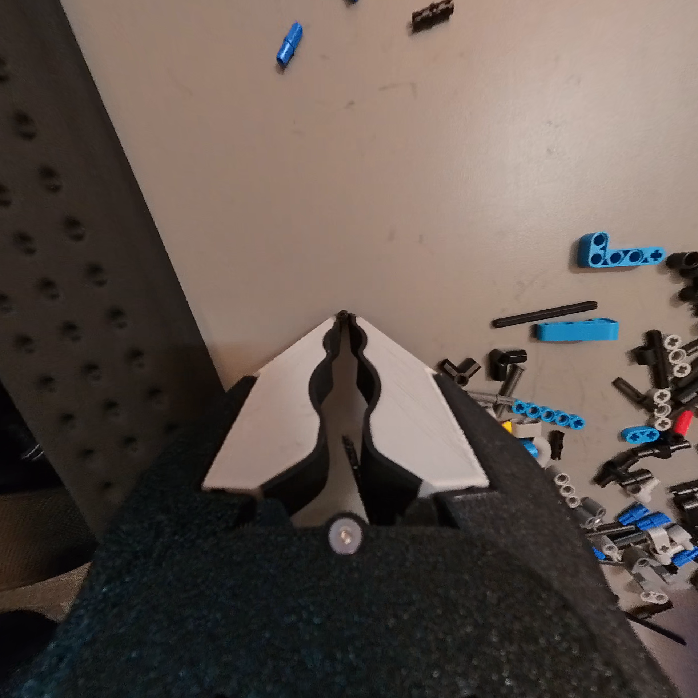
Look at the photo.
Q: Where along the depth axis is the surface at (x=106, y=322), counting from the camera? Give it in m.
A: 0.145
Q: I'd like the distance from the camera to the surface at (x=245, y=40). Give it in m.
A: 0.129
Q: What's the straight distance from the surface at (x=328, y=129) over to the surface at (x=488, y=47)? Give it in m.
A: 0.074
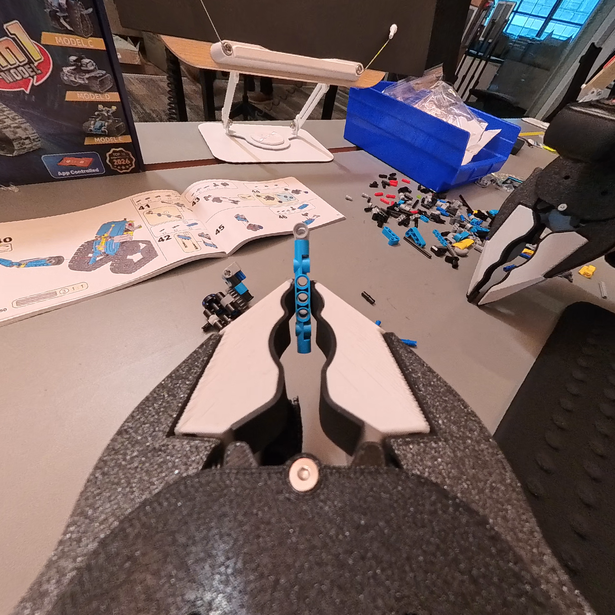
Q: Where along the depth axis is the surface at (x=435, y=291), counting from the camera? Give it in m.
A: 0.303
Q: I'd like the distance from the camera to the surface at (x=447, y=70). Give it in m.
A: 1.274
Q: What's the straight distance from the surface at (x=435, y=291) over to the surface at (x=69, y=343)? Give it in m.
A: 0.347
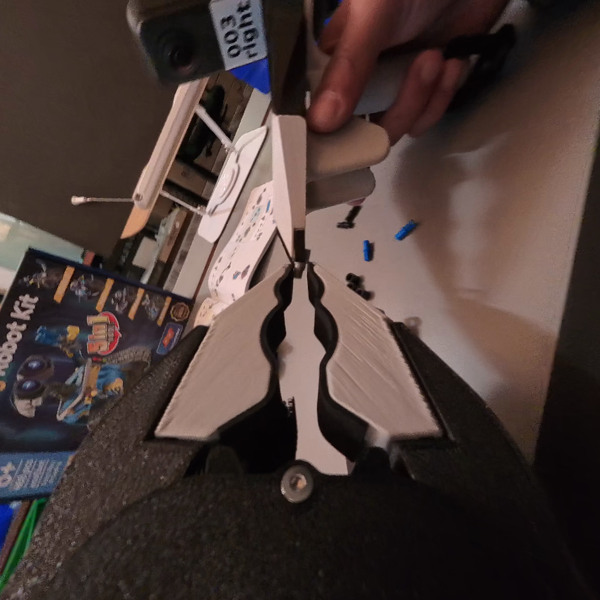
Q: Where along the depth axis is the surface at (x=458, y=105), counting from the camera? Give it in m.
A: 0.195
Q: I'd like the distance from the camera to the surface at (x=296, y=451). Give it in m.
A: 0.216
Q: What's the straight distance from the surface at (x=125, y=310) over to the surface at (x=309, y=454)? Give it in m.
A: 0.365
